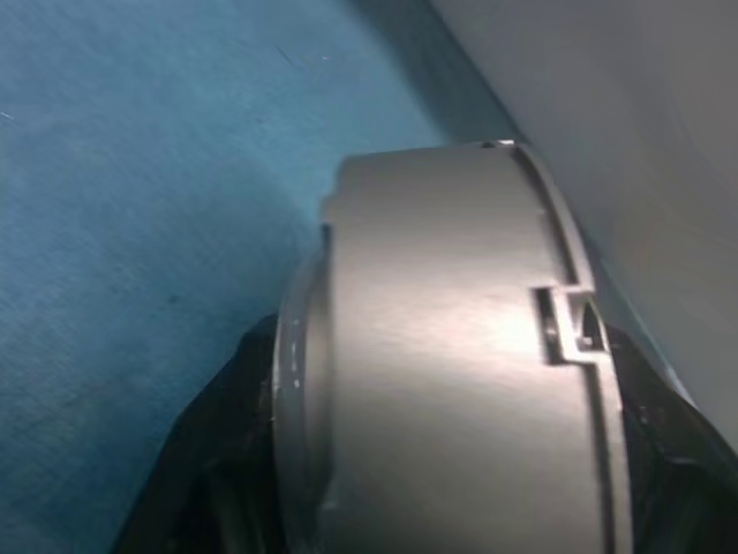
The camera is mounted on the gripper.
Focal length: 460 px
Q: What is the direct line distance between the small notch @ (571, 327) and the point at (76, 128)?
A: ~0.124 metres.
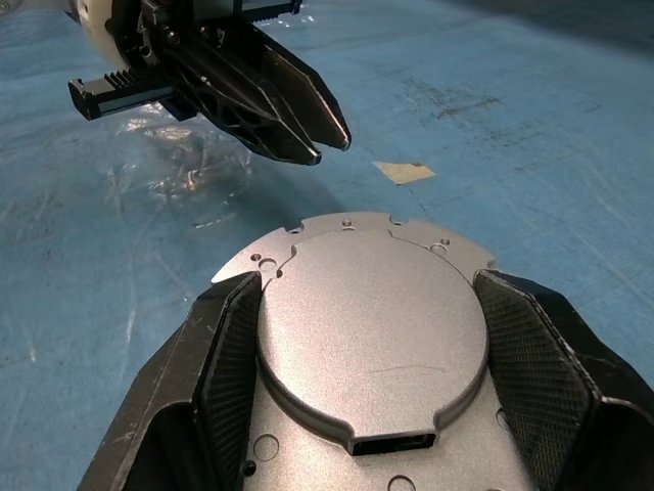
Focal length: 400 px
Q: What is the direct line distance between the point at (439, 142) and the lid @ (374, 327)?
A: ~0.196 metres.
